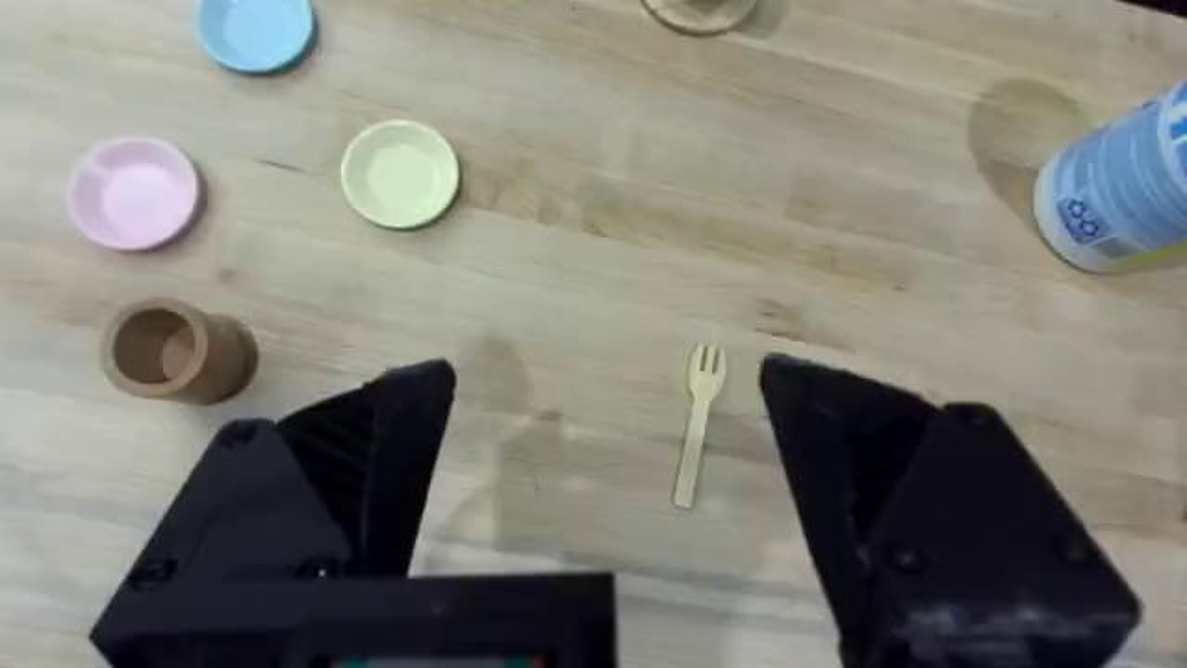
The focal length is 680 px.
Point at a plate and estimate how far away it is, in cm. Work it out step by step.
Position in the image: (401, 173)
Edge pixels: (342, 175), (459, 175)
Span in the image = 459 - 342 = 117 px
True span ~ 7.9 cm
Depth = focal length * true span / span in the image = 680 * 7.9 / 117 = 45.9 cm
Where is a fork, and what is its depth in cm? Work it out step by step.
Position in the image: (707, 360)
Edge pixels: (691, 506), (710, 346)
Span in the image = sqrt((710 - 691)**2 + (506 - 346)**2) = 161 px
True span ~ 11.1 cm
Depth = focal length * true span / span in the image = 680 * 11.1 / 161 = 46.9 cm
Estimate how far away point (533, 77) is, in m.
0.51
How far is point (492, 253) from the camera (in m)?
0.48
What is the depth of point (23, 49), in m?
0.47
